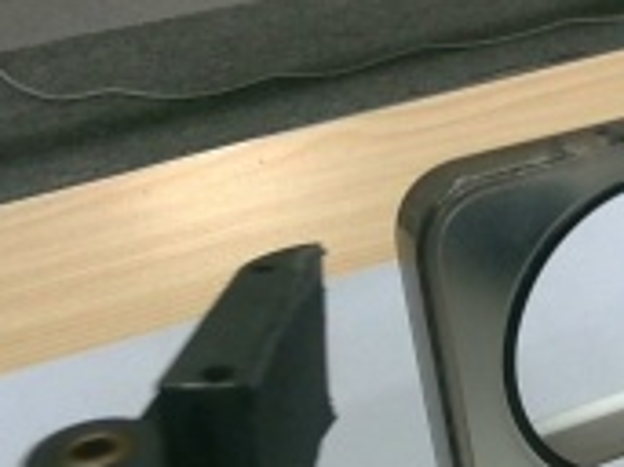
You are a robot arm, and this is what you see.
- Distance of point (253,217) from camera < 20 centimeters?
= No.
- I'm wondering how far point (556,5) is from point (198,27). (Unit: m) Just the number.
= 0.67
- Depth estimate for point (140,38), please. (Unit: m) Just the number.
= 1.50
